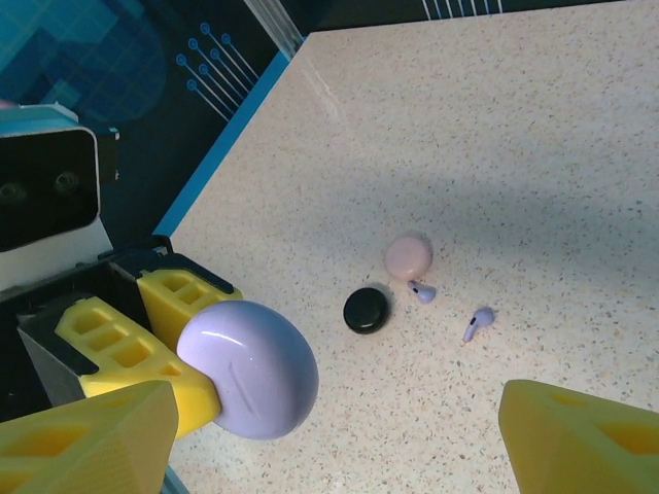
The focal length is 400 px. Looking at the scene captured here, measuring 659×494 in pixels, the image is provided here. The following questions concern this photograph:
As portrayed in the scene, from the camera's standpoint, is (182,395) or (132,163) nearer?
(182,395)

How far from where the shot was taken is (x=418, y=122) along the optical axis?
0.52 metres

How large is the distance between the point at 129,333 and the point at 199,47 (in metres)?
0.71

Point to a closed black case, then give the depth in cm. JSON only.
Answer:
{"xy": [366, 308], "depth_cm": 40.8}

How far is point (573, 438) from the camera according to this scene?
0.217ft

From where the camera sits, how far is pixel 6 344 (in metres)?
0.14

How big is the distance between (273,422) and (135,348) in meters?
0.05

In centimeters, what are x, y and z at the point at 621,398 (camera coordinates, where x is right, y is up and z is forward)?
(20.9, -10.6, 28.7)

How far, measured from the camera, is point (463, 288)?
0.39m

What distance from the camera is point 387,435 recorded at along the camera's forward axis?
1.170 ft

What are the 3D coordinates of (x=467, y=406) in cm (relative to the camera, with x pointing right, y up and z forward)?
(11.5, -13.0, 33.5)

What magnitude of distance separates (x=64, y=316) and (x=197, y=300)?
45mm

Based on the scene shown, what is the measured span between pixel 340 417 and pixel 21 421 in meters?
0.35

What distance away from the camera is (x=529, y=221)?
0.38 m

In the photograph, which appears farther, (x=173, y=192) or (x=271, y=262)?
(x=173, y=192)

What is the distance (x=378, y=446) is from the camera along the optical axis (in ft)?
1.17

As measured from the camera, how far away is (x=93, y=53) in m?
0.60

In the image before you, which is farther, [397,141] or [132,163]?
[132,163]

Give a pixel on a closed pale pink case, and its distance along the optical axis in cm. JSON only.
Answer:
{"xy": [409, 253], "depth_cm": 41.2}
